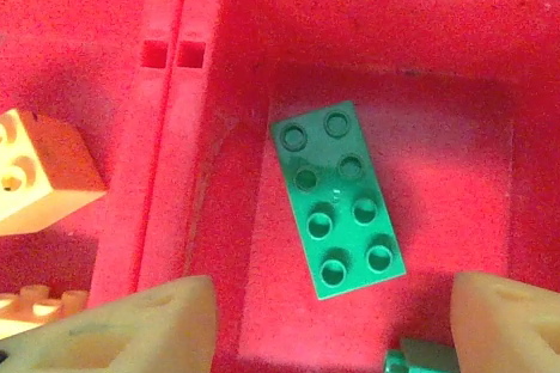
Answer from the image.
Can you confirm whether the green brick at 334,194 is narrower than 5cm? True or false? True.
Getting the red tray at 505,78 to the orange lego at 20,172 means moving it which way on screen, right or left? left
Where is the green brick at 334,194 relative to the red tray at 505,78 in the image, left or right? left
